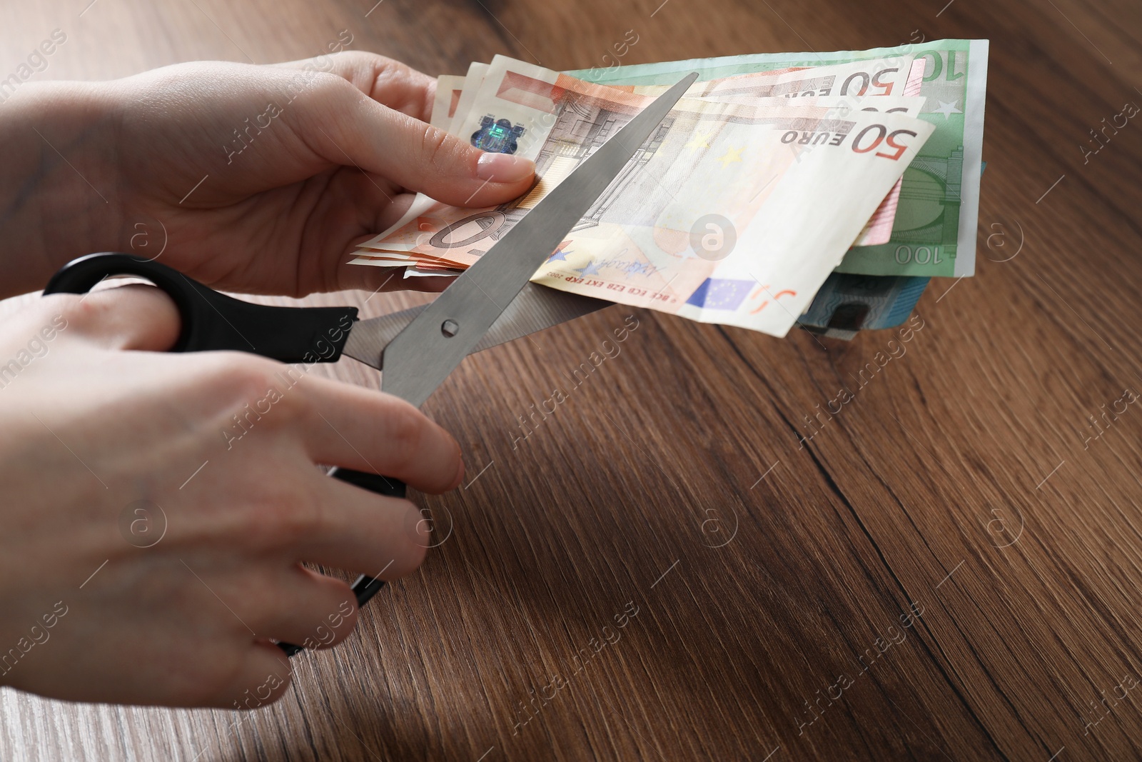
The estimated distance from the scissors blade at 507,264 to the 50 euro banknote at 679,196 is 2.5 in.
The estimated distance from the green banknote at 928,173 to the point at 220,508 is 7.1 in.
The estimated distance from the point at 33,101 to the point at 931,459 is 10.1 in.
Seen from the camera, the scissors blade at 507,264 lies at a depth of 7.2 in.
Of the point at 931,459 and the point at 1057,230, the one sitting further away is the point at 1057,230.
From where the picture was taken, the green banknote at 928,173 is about 8.1 in away.
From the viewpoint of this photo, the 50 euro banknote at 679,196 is 8.7 in away.
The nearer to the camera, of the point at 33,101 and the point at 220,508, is the point at 220,508.
